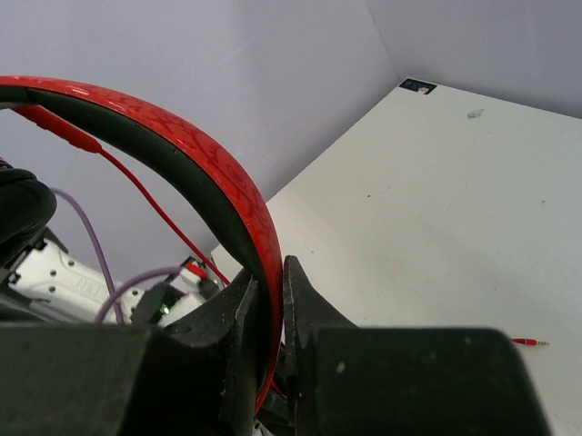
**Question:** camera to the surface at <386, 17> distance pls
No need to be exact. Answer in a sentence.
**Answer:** The estimated depth of the surface at <386, 17> from the camera is 82 cm.

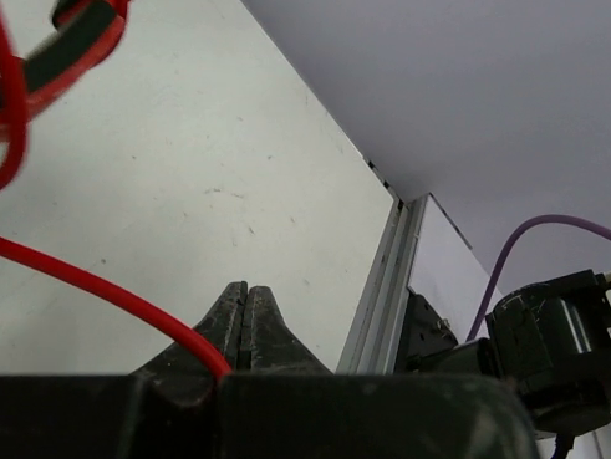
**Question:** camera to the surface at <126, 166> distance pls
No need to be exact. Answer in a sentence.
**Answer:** The estimated depth of the surface at <126, 166> from the camera is 27 cm.

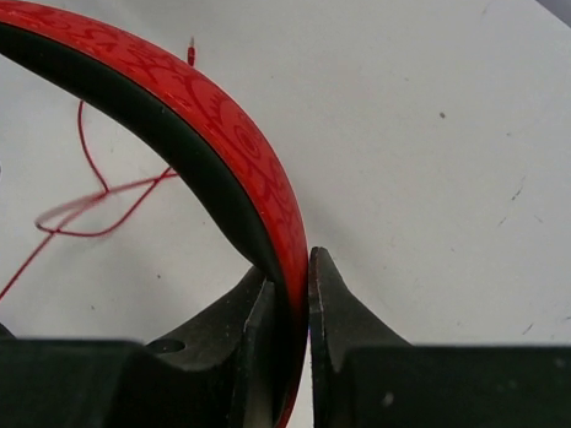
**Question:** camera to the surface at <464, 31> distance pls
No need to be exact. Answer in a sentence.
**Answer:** The estimated depth of the surface at <464, 31> from the camera is 54 cm.

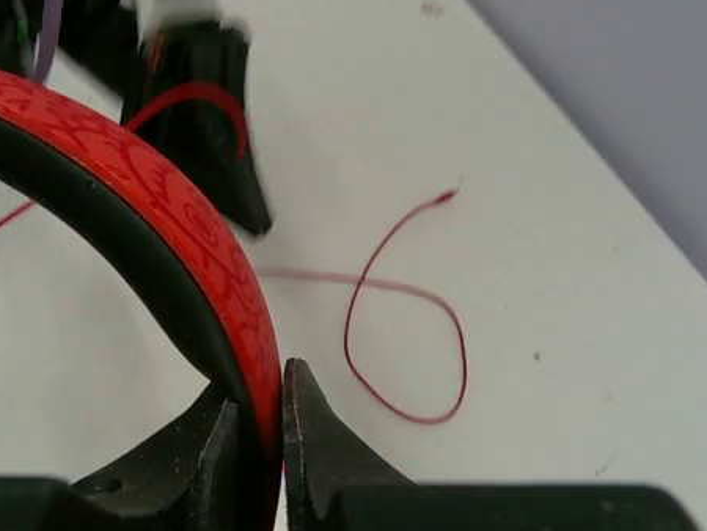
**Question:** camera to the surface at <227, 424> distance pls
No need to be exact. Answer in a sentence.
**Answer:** The estimated depth of the surface at <227, 424> from the camera is 11 cm.

